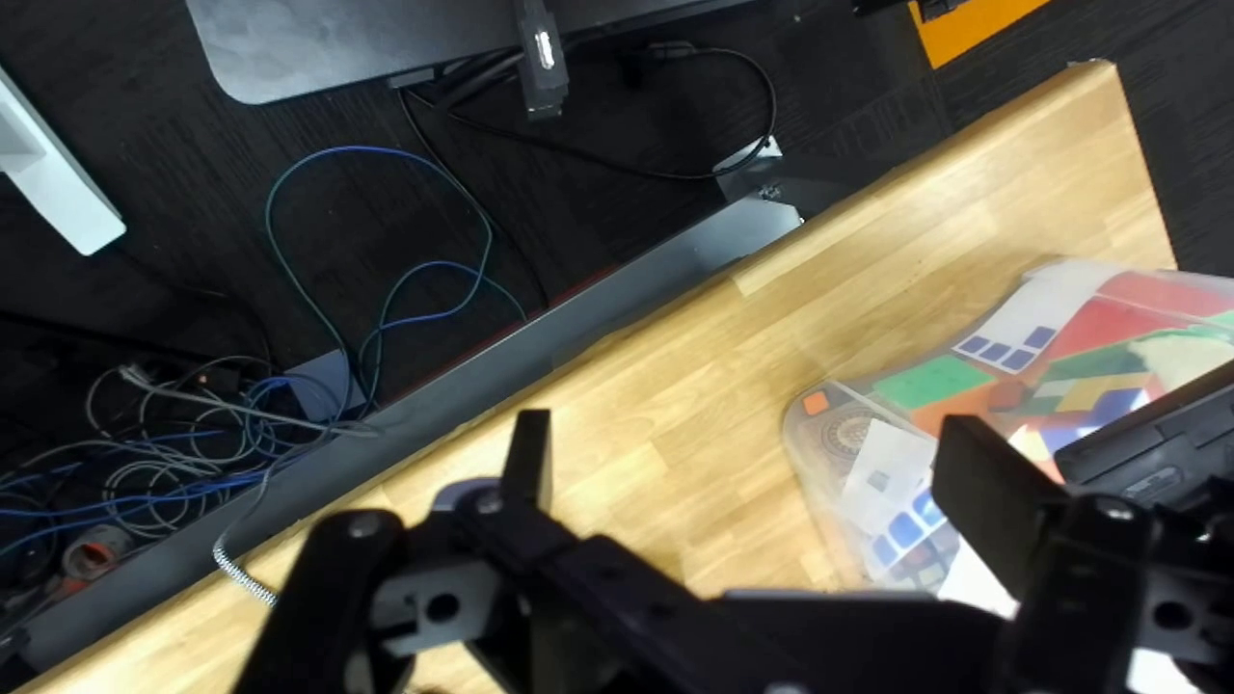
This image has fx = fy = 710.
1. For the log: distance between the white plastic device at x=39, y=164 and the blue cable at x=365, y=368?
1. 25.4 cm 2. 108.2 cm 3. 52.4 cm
3. 52.4 cm
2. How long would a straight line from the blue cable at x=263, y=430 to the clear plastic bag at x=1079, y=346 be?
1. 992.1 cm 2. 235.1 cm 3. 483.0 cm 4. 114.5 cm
4. 114.5 cm
